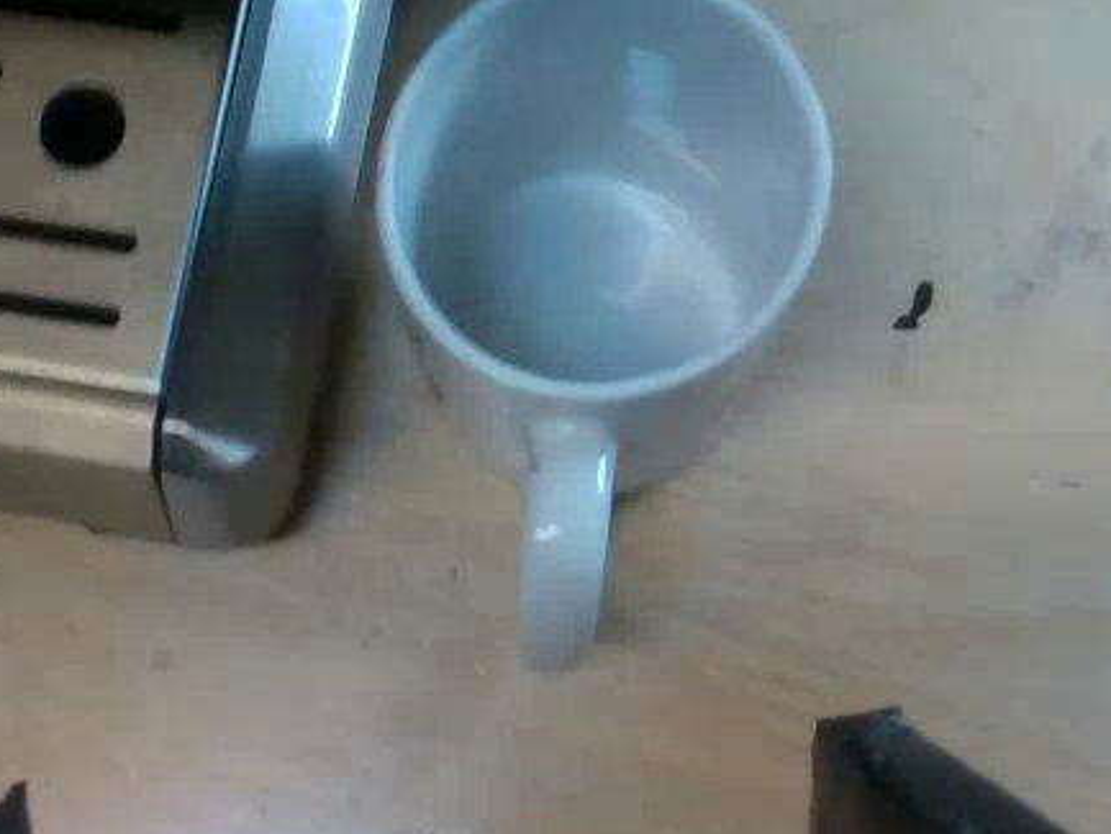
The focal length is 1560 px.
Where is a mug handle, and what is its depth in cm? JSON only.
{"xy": [570, 478], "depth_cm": 28.7}
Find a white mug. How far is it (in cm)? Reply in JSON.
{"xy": [604, 196], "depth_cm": 37.4}
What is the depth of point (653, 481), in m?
0.359
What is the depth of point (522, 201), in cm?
37.4
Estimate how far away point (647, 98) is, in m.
0.324
